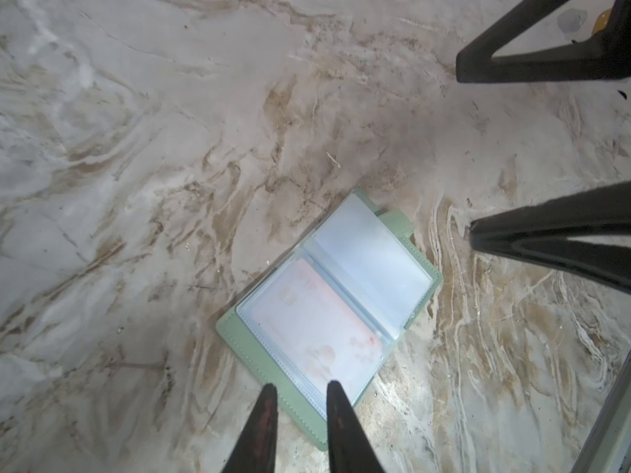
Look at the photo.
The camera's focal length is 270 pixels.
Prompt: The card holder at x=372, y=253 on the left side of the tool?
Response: Nope

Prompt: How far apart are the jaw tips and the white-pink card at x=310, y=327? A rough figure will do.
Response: The white-pink card at x=310, y=327 is 9 centimeters away.

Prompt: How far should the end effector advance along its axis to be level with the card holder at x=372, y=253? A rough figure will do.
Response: Close to 12 centimeters.

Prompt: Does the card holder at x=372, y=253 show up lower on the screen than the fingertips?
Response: Nope.

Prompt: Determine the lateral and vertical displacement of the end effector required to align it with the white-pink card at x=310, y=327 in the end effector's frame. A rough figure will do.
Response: You'd move 1 centimeter right and 4 centimeters down.

